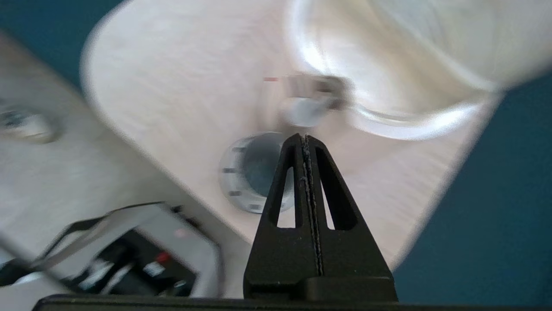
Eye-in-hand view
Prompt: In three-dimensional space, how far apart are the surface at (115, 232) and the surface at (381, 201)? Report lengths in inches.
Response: It's about 35.2in.

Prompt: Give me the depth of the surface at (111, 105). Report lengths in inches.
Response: Approximately 17.1in.

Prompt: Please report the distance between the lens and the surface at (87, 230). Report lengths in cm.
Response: Roughly 96.5cm.

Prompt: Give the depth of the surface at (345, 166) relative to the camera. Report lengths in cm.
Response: 48.1cm.

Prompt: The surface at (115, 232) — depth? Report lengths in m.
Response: Estimated at 0.951m.

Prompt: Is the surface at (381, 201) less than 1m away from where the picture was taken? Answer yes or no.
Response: yes

